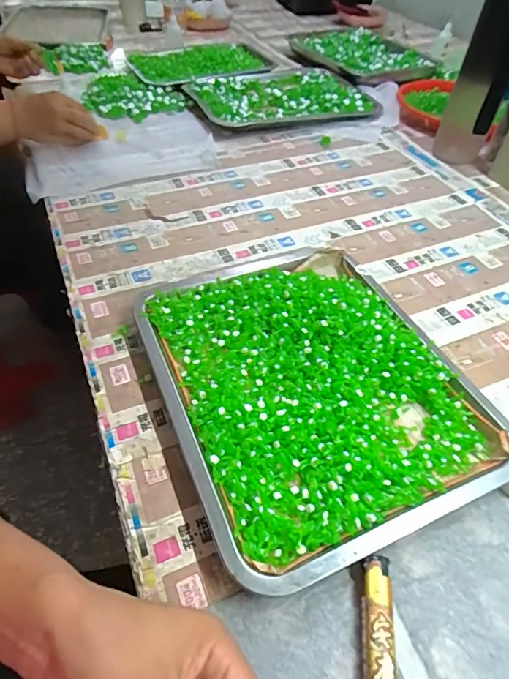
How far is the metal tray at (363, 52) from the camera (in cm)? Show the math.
Edges: (289, 37), (437, 68)
True size: about 36.3 cm
Size in the image = sqrt((437 - 289)^2 + (68 - 37)^2) = 151 px
Focal length: about 430 px
Distance = focal length * true size / size in the image = 430 * 36.3 / 151 = 103.4 cm
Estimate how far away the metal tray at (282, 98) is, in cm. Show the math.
Edges: (184, 86), (381, 107)
True size: about 40.6 cm
Size in the image = sqrt((381 - 184)^2 + (107 - 86)^2) = 198 px
Distance = focal length * true size / size in the image = 430 * 40.6 / 198 = 88.2 cm
